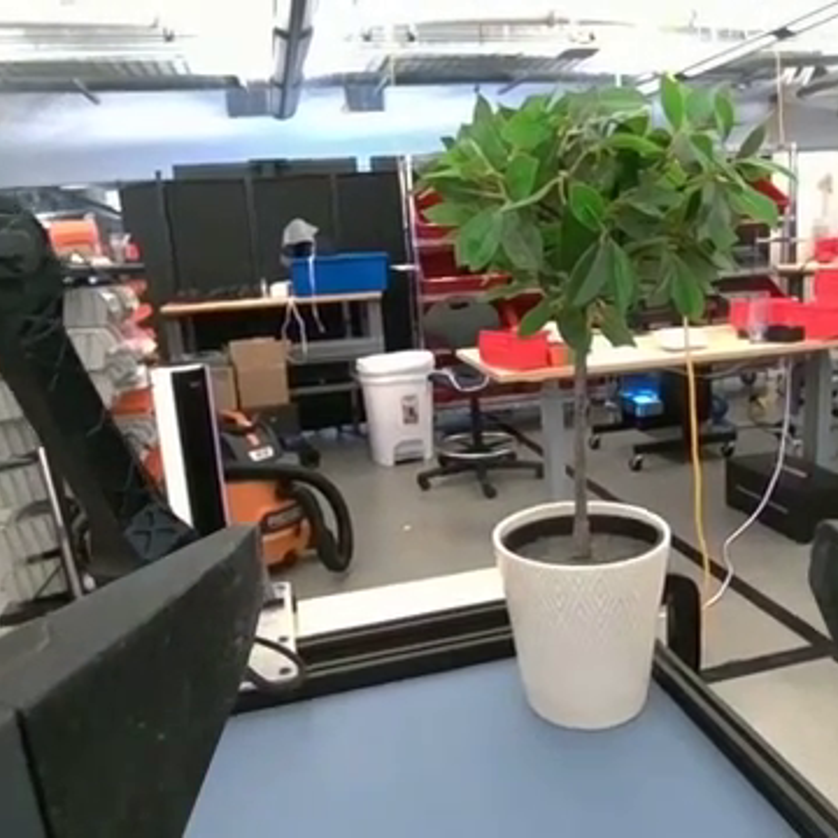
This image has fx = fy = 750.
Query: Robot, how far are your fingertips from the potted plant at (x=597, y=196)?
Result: 37.6 centimeters
